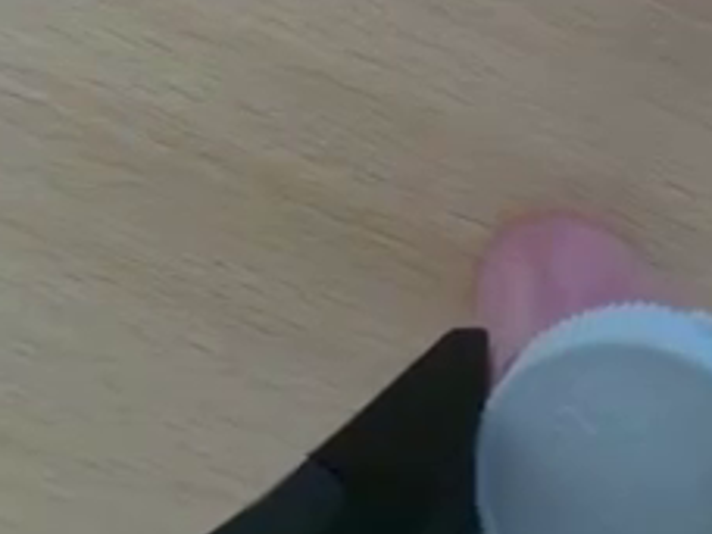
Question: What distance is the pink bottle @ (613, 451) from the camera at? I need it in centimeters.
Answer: About 8.3 cm.

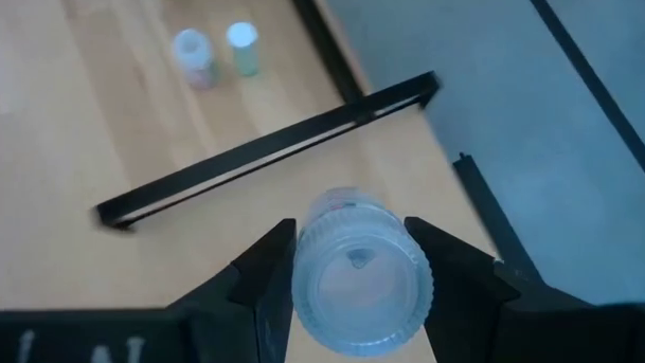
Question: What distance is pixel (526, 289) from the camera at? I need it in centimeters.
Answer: About 6.6 cm.

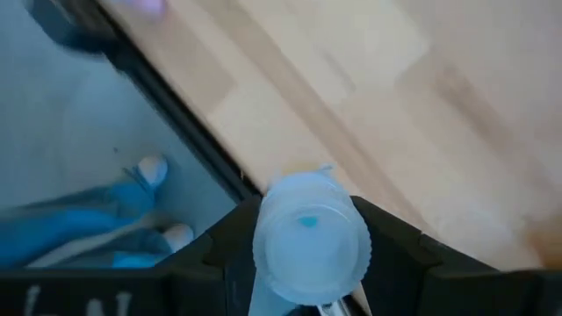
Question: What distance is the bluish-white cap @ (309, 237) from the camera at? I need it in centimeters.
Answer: About 7.8 cm.

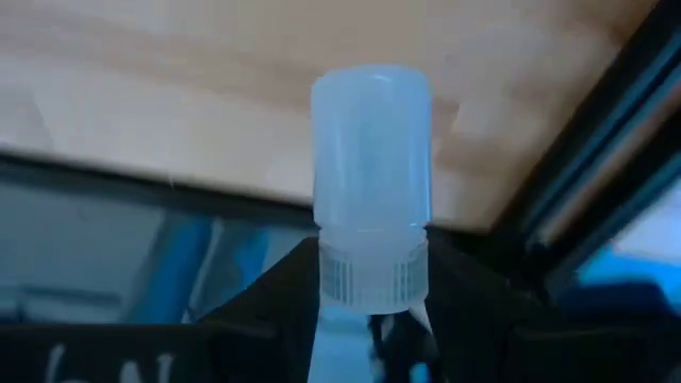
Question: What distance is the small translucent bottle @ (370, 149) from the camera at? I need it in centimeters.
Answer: About 8.8 cm.

